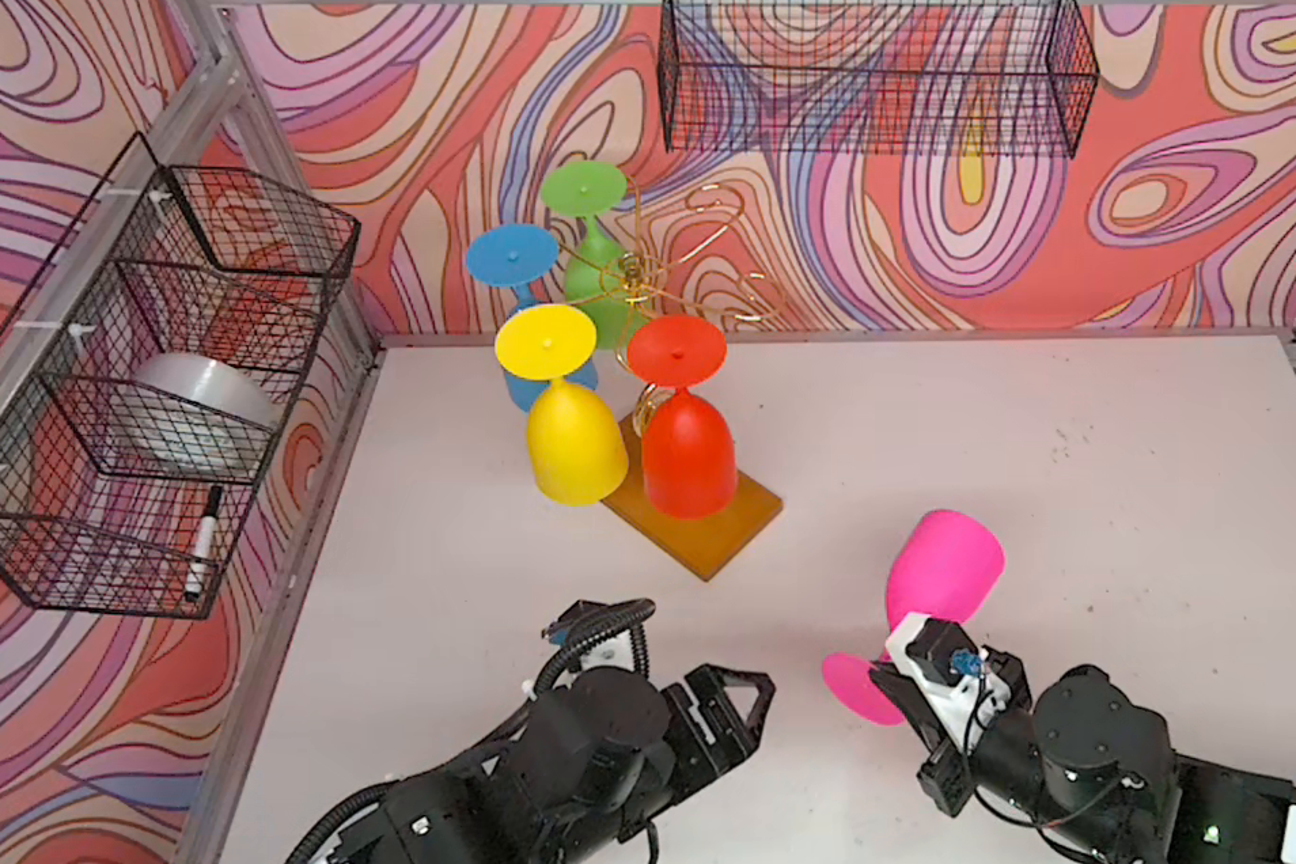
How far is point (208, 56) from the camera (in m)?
0.945
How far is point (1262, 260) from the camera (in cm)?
121.7
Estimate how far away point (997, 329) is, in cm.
127.6
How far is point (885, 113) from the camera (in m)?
1.067
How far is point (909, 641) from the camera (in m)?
0.613
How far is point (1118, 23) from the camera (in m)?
0.996
